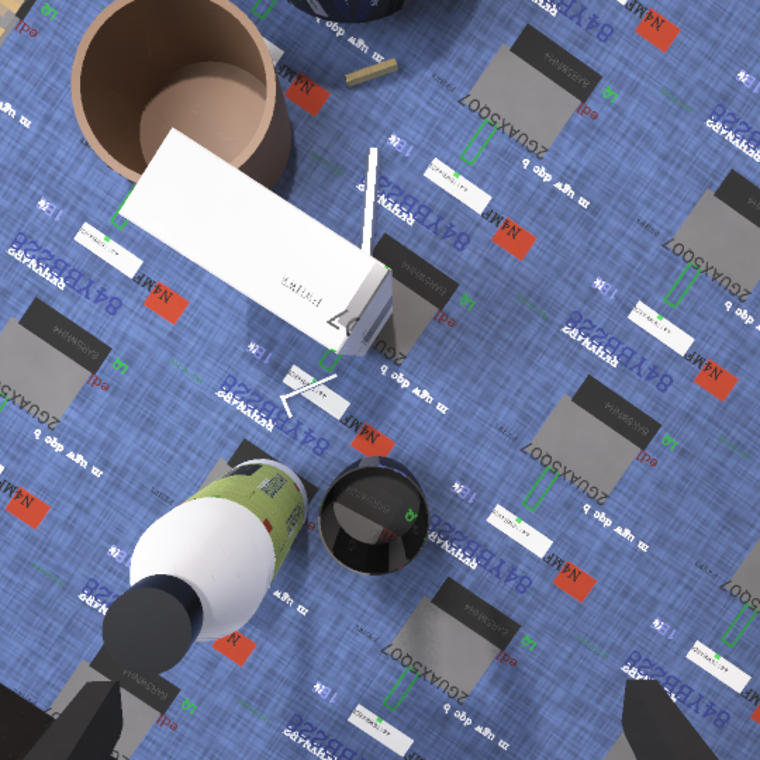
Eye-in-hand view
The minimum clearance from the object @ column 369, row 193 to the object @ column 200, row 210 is 0.9 centimetres.
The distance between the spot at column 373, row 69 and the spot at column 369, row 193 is 7.4 centimetres.
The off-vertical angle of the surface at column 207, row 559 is 24 deg.
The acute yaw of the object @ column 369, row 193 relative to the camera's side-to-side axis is 85 deg.
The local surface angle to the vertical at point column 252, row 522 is 1 deg.
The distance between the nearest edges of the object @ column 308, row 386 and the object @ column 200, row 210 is 1.8 centimetres.
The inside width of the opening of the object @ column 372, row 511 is 5.9 centimetres.
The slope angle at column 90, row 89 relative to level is 89 deg.
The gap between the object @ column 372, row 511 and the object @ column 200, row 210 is 6.0 centimetres.
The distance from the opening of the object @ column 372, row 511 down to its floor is 4.6 centimetres.
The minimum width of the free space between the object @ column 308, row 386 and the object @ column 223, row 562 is 2.9 centimetres.
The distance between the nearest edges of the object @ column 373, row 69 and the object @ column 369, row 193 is 3.9 centimetres.
